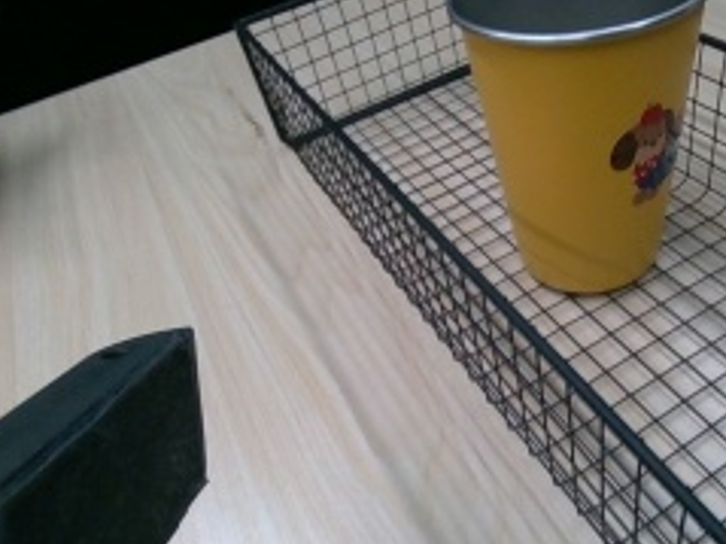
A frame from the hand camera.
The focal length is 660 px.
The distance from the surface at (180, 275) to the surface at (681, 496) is 28.0 cm.
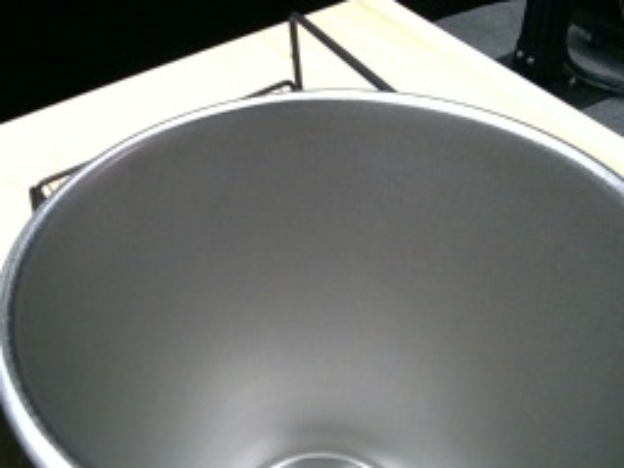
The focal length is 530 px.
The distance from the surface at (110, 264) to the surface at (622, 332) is 6.6 cm.
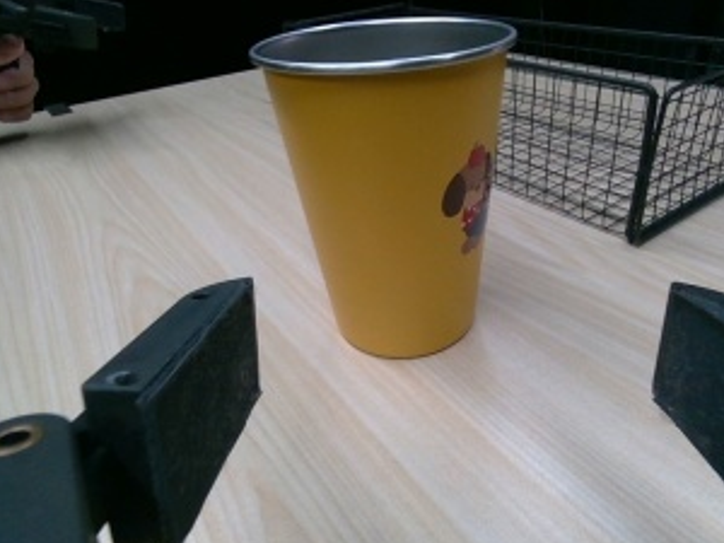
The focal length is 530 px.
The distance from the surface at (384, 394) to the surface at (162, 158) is 32.8 cm.
